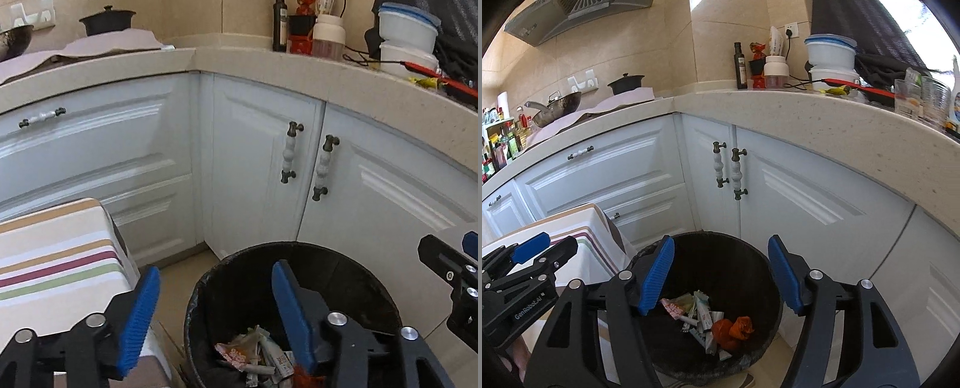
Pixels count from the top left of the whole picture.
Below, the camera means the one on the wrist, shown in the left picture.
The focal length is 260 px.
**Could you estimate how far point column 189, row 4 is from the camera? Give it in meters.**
Somewhere near 0.754 meters.

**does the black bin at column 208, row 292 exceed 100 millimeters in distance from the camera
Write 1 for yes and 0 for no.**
1

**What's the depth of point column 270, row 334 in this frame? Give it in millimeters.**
Roughly 392 millimeters.

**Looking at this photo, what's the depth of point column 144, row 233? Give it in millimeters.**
I'd estimate 791 millimeters.

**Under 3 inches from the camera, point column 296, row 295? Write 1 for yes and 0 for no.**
0

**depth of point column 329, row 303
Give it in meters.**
0.361 meters or so.

